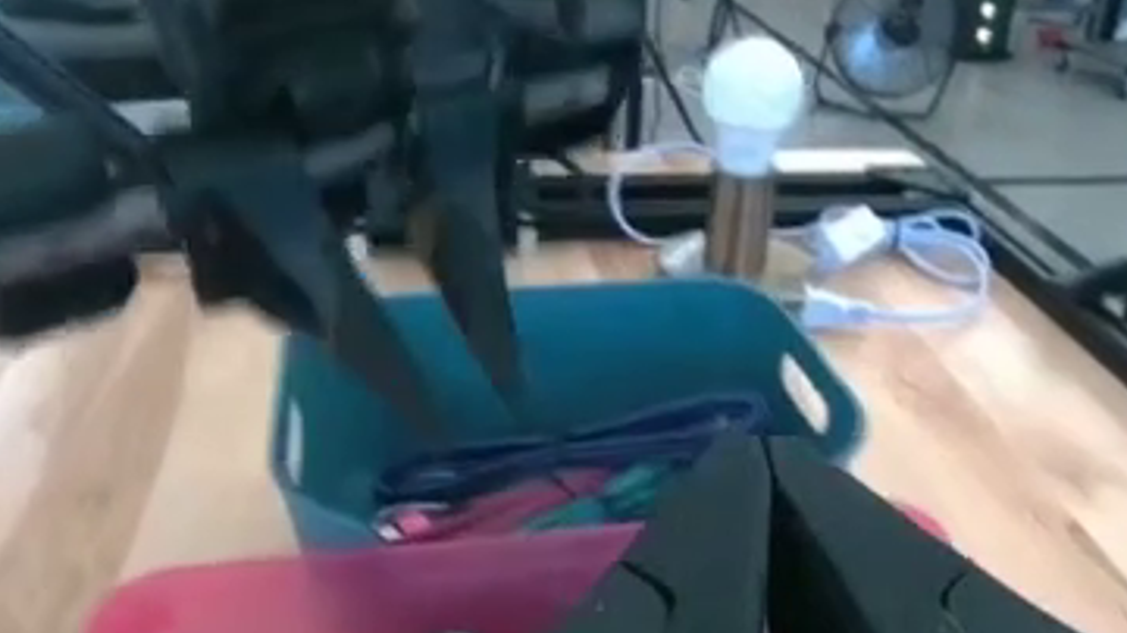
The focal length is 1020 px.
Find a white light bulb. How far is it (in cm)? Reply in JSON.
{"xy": [752, 79], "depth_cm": 55.3}
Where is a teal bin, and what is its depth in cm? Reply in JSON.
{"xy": [637, 346], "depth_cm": 43.8}
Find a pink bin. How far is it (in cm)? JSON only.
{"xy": [324, 615], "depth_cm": 30.1}
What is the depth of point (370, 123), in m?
0.261
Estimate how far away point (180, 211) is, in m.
0.233
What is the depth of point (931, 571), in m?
0.072
